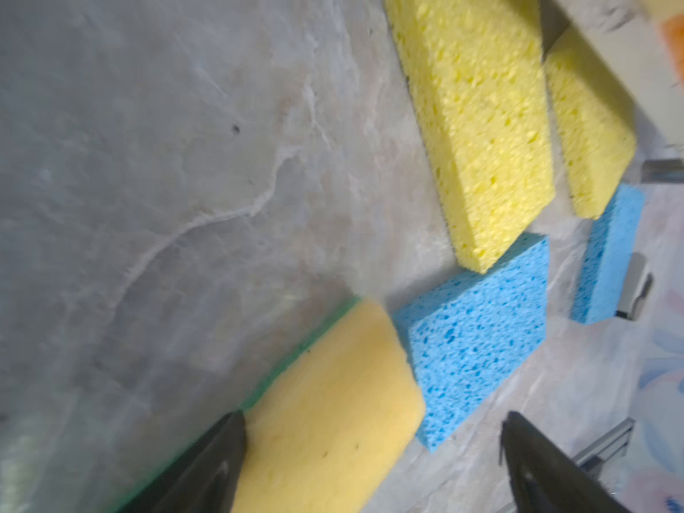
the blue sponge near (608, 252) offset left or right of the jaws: right: 8 in
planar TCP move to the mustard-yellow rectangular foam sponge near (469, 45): right: 1 in; up: 4 in
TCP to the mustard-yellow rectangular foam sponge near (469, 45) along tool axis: 3 in
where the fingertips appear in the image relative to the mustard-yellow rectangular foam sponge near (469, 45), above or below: below
